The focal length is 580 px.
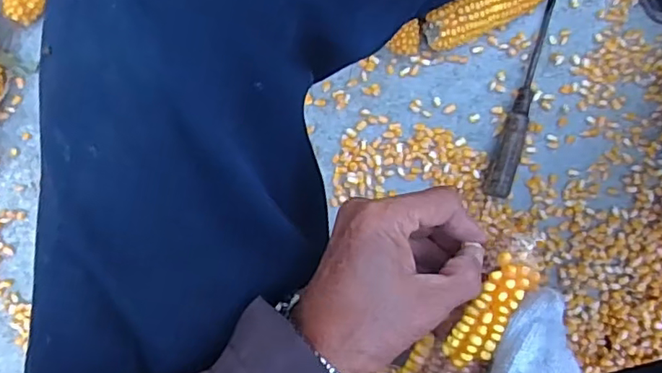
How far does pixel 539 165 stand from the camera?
2.016 feet

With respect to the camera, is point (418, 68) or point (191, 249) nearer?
point (191, 249)

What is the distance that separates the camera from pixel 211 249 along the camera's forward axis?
28.2cm

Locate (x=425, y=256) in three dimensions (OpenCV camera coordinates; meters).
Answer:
(0.052, 0.039, 0.319)

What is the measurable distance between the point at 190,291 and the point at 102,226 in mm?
51

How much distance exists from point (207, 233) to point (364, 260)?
7.7 centimetres

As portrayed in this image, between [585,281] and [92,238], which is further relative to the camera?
[585,281]

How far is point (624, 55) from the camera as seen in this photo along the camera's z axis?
2.026 feet

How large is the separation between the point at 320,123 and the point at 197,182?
1.245ft

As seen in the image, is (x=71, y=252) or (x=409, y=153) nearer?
(x=71, y=252)

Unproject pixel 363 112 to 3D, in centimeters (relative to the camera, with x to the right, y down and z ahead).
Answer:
(3.5, -8.0, 63.2)

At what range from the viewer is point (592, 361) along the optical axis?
1.953 feet

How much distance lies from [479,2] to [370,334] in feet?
1.435

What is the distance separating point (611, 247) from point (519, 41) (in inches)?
9.46

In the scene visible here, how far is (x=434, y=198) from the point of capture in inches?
11.17

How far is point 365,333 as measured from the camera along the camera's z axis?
0.263 metres

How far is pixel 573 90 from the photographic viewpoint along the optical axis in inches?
24.00

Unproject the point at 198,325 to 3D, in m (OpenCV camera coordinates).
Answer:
(-0.064, 0.067, 0.279)

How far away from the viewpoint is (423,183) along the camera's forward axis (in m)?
0.627

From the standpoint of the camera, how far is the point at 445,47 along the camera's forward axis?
1.978 ft

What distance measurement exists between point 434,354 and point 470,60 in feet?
1.335
